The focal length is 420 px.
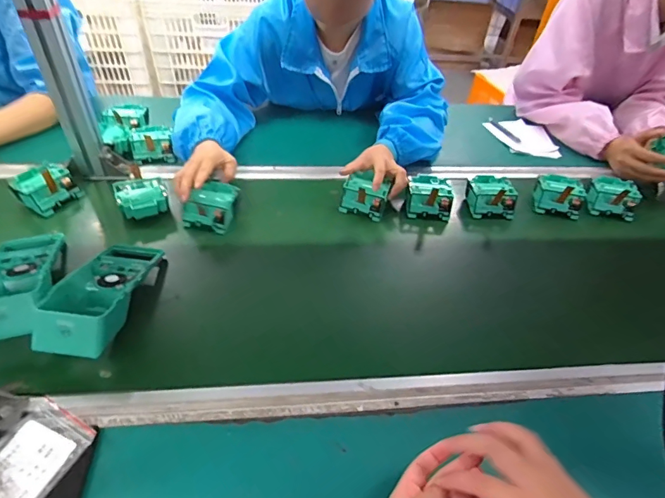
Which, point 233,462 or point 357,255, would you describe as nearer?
point 233,462

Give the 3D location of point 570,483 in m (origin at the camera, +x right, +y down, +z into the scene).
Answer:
(0.184, 0.181, 0.328)

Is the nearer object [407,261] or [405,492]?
[405,492]

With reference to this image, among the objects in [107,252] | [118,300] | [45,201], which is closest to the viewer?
[118,300]

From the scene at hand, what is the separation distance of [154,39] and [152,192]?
1.01 metres

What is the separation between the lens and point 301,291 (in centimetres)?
68.1

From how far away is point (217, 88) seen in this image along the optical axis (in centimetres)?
80.7

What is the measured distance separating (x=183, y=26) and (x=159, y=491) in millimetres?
1421

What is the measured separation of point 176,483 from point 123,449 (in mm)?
63

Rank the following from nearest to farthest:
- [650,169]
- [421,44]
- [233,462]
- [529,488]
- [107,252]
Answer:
[529,488] < [233,462] < [107,252] < [650,169] < [421,44]

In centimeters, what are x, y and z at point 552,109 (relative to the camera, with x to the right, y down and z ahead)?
(46.6, -29.6, 88.9)

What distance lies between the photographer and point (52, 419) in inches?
16.09

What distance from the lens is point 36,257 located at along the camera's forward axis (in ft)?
1.84

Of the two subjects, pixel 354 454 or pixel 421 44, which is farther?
pixel 421 44

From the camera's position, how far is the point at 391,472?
413mm

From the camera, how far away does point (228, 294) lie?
2.169ft

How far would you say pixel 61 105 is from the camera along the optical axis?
2.077ft

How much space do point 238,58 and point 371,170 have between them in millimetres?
385

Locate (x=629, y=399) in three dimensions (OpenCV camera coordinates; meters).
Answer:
(0.336, 0.171, 0.480)

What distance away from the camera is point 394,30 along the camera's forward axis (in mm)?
820

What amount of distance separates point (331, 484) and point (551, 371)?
11.59 inches

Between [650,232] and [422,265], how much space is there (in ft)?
1.30

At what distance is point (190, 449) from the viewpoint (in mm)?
415
